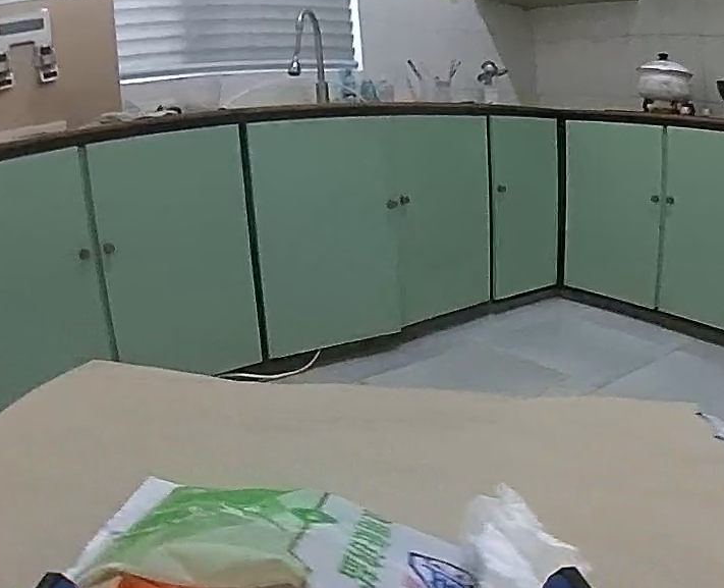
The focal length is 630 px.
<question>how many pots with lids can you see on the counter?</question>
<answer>Just one.</answer>
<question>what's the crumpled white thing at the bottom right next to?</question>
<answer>It's next to the printed plastic package, on the tan table.</answer>
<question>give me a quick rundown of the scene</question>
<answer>It's a kitchen with green cabinets running along the walls under a dark-edged countertop, with a faucet by a window with blinds. In the foreground is a tan tabletop with a green and white plastic package on it, and the floor beyond is pale tile.</answer>
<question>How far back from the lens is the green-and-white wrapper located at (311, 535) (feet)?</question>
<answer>0.6 ft</answer>
